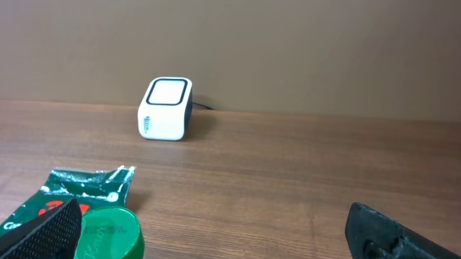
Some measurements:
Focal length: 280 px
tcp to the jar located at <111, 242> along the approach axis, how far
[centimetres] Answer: 4.3 cm
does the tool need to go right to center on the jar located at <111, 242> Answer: nope
